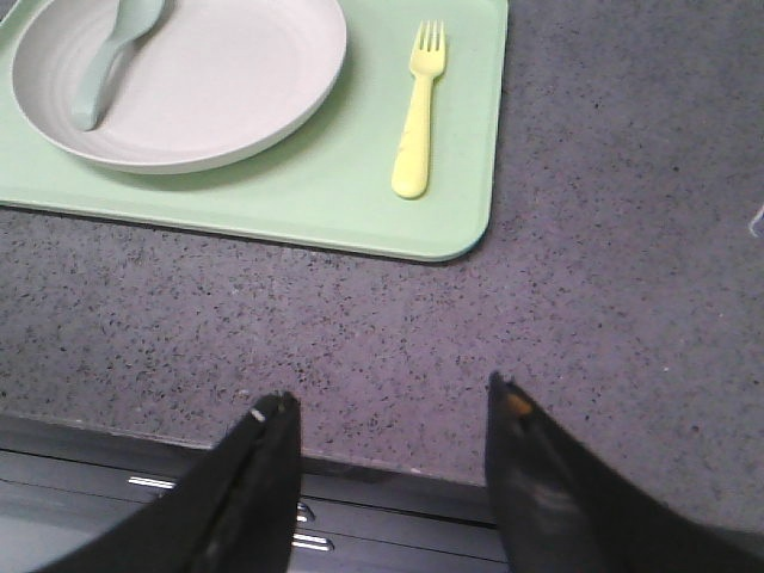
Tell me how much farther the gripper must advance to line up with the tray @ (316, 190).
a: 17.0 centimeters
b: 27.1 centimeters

b

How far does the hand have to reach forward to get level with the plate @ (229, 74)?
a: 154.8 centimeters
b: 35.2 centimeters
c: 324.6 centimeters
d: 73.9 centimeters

b

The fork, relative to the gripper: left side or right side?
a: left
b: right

b

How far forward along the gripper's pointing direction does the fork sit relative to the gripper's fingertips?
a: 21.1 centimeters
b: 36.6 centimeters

b

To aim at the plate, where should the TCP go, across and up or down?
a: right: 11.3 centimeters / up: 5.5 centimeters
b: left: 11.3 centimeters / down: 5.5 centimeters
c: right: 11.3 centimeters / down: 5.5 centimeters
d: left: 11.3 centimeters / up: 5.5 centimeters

d

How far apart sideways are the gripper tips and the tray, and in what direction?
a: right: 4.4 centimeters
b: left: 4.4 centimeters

b

